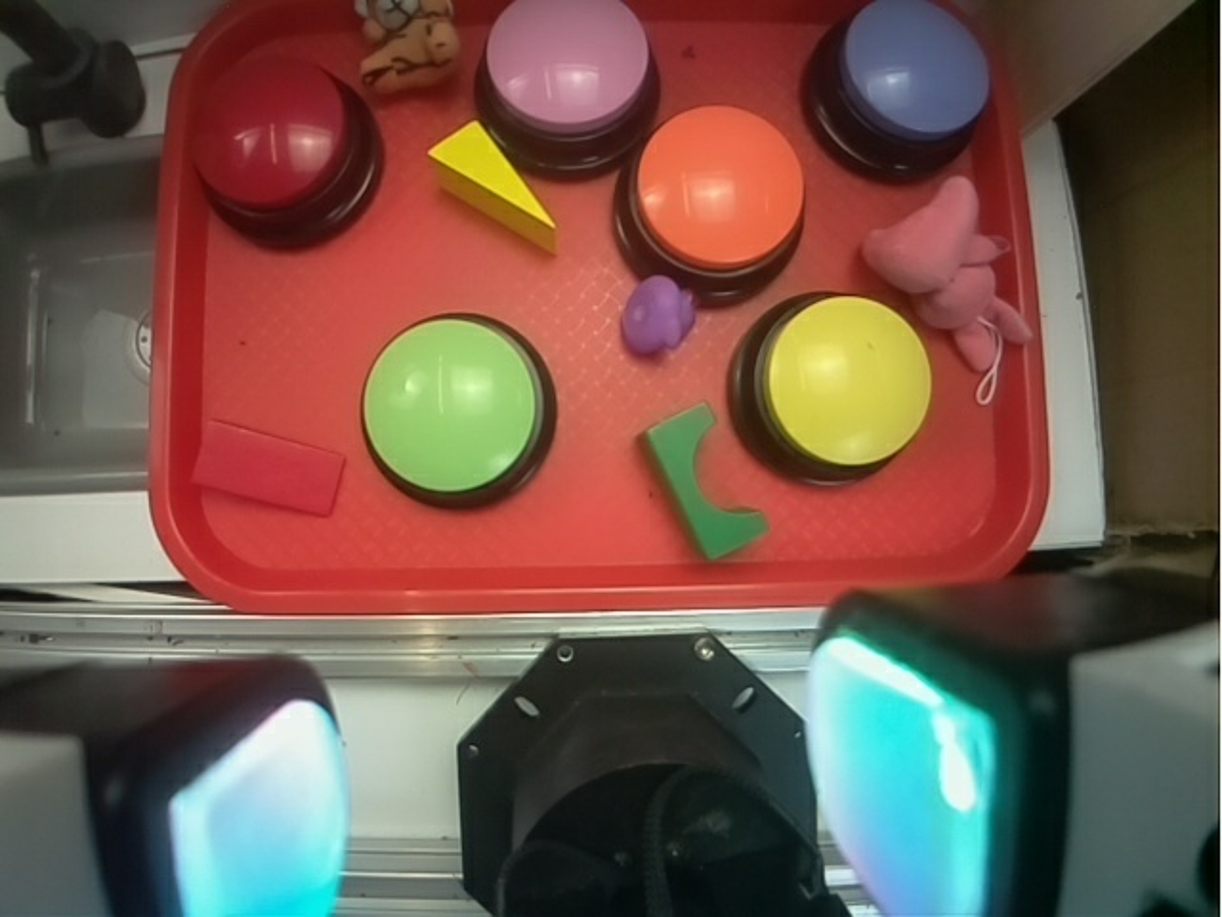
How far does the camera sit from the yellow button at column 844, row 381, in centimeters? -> 25.1
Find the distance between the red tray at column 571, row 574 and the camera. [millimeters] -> 283
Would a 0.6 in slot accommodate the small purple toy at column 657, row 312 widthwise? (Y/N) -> N
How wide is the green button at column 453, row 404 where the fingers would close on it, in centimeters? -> 7.8
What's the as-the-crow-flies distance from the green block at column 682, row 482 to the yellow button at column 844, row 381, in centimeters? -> 7.7
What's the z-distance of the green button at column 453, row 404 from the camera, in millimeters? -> 251
